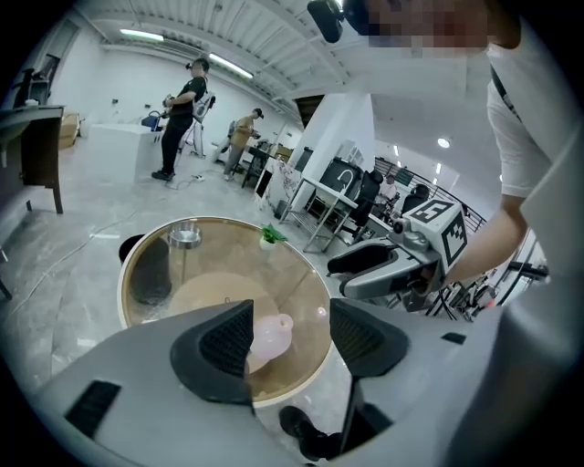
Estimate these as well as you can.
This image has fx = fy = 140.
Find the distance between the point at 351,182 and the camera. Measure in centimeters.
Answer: 200.6cm
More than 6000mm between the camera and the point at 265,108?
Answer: nope
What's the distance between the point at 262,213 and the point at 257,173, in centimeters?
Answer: 143.0cm
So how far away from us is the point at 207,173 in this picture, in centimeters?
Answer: 255.0cm
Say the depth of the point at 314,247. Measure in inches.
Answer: 77.2in
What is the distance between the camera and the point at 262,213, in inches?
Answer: 82.7in
